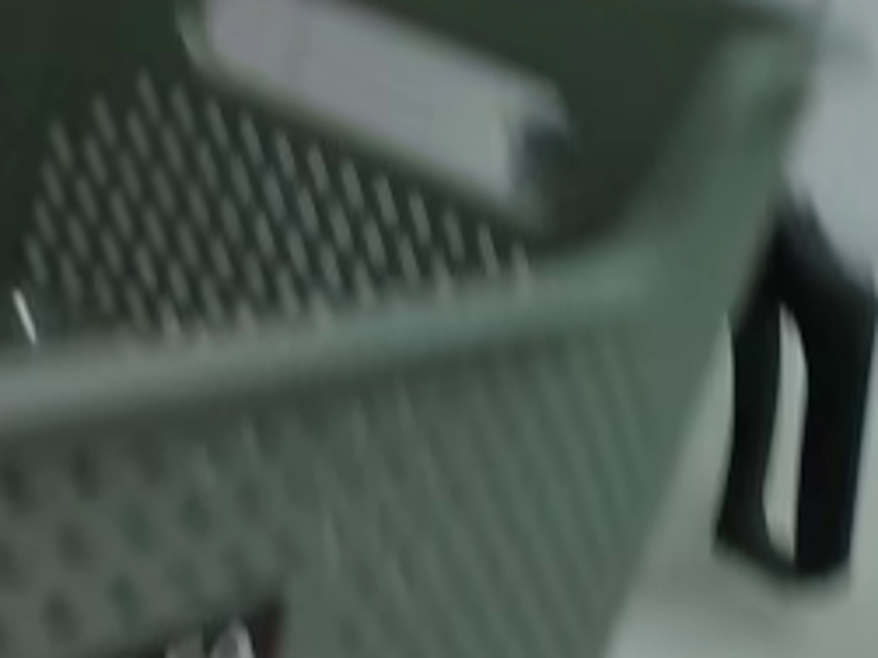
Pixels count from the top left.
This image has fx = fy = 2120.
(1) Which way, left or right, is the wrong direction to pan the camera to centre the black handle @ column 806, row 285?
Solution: left
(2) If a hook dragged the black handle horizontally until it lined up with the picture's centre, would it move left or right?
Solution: left
